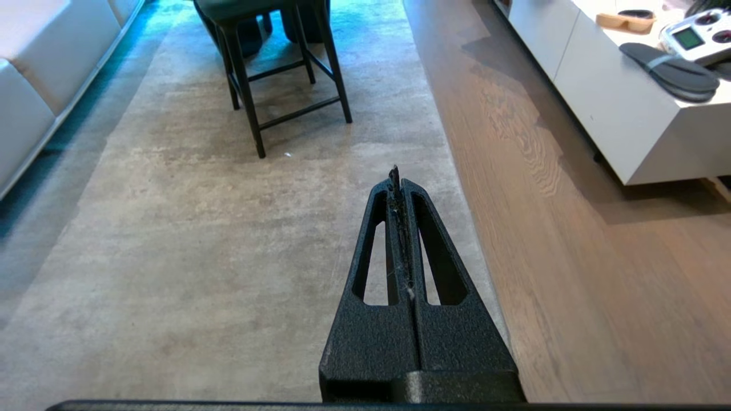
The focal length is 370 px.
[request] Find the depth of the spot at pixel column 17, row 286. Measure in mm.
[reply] The camera is 1164 millimetres from the spot at pixel column 17, row 286.
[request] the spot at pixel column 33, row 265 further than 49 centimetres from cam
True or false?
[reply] true
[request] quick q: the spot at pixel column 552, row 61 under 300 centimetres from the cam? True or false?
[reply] true
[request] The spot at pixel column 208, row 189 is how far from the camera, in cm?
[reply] 137.4 centimetres.
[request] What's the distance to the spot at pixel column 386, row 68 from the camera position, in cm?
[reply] It's 182.0 centimetres away.
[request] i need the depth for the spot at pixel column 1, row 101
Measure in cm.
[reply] The spot at pixel column 1, row 101 sits about 126.0 centimetres away.
